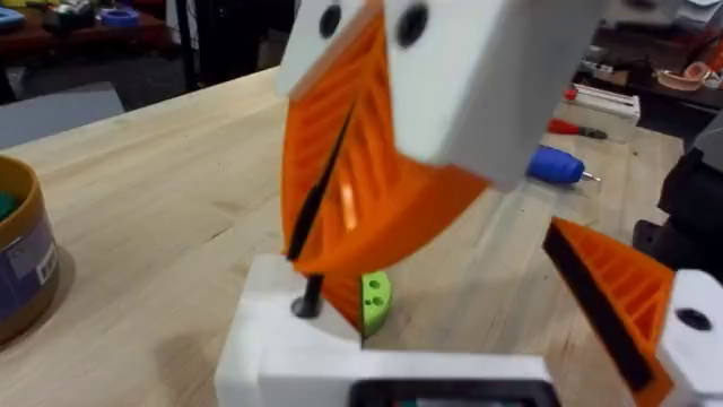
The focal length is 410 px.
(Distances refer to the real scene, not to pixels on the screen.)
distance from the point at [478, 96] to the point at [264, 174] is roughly 0.467 meters
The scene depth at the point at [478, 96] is 0.062 meters.
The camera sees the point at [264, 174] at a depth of 0.509 meters.
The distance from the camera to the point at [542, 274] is 0.417 meters.
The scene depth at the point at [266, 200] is 0.467 meters.
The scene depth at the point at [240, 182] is 0.490 meters.
